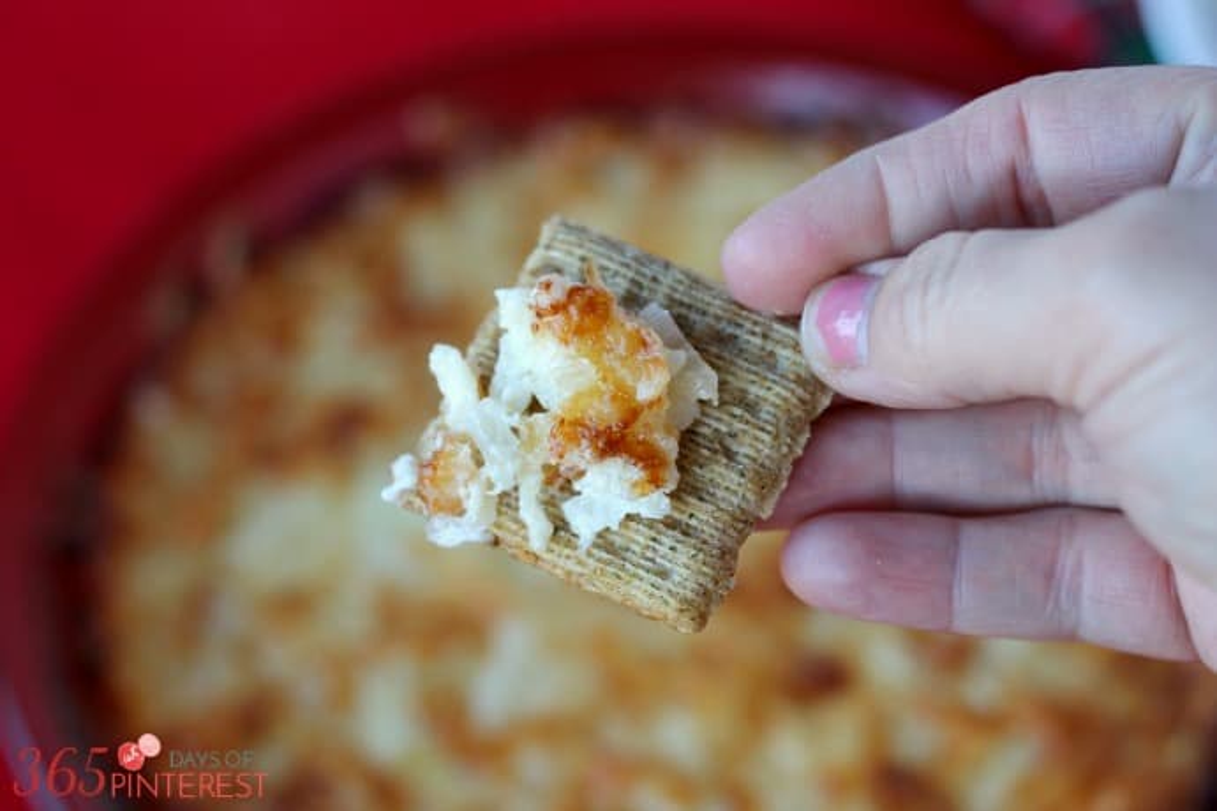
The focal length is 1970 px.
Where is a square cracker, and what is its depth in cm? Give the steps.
Position in the image: (708, 450)
Edges: (676, 267), (679, 630)
Size in pixels = sqrt((679 - 676)^2 + (630 - 267)^2) = 363 px
Actual size: about 5.0 cm
Depth = focal length * actual size / size in pixels = 1970 * 5.0 / 363 = 27.1 cm
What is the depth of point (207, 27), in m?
0.388
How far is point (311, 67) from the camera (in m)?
0.388
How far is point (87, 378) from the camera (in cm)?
34.0
